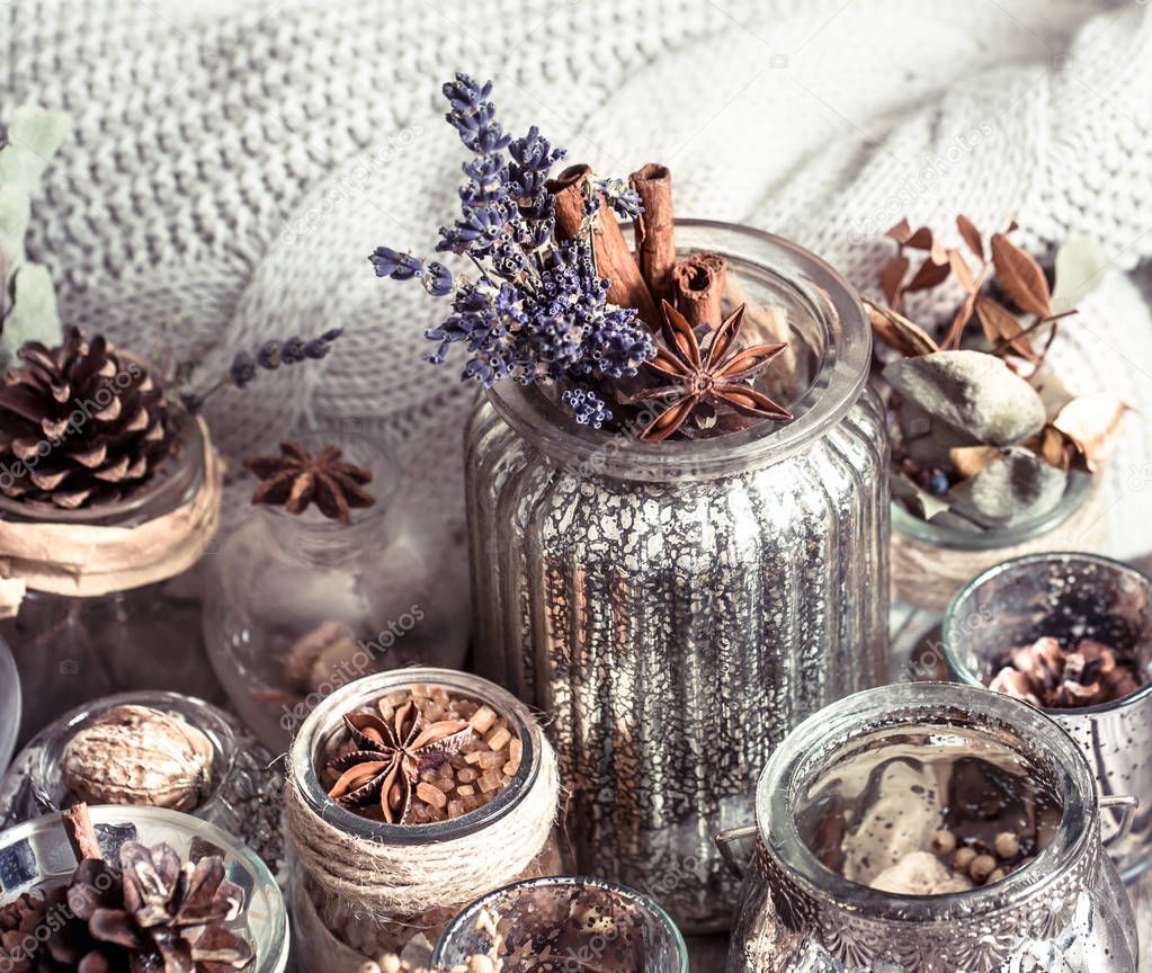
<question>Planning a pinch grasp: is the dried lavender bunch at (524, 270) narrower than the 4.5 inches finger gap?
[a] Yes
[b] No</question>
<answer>[a]</answer>
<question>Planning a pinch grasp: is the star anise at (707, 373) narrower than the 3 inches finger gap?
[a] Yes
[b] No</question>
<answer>[a]</answer>
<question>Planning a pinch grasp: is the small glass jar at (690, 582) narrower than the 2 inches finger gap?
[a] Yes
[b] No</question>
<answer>[b]</answer>
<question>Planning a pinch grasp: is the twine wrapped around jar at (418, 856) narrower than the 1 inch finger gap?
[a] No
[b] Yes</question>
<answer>[a]</answer>
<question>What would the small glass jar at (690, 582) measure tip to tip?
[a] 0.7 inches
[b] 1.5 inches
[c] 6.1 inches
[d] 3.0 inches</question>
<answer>[c]</answer>
